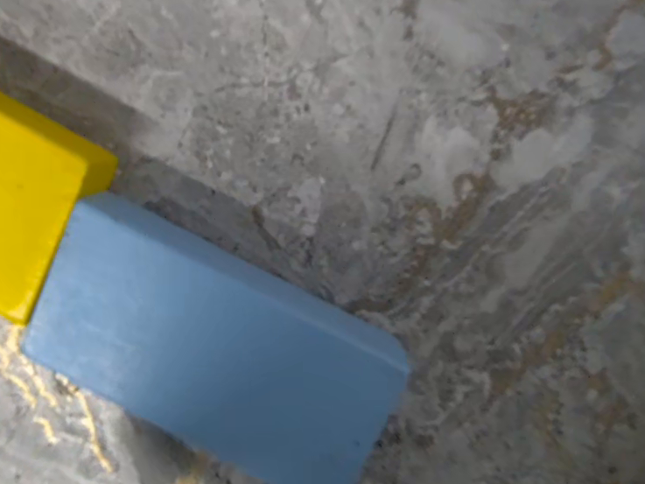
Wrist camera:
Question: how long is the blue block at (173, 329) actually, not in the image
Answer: about 5.9 centimetres

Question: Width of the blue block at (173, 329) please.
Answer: about 3.0 centimetres

